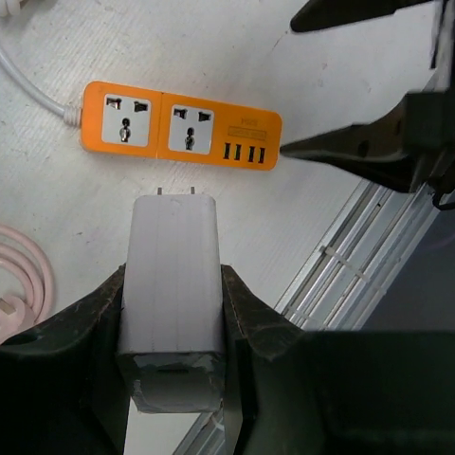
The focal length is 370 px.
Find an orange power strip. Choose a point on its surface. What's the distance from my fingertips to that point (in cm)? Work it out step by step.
Where the fingertips would meet: pixel (179, 273), depth ≈ 14.9 cm
Orange power strip: pixel (127, 120), depth ≈ 27.1 cm
Ahead = object depth - fingertip depth = 27.1 - 14.9 = 12.2 cm
Right of the fingertips ≈ -4.2 cm
Down from the fingertips ≈ -9.7 cm
Total distance = √(ahead² + right² + down²) = √(12.2² + (-4.2)² + (-9.7)²) = 16.1 cm
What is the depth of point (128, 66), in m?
0.291
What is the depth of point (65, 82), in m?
0.280
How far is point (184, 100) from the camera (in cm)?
28.0
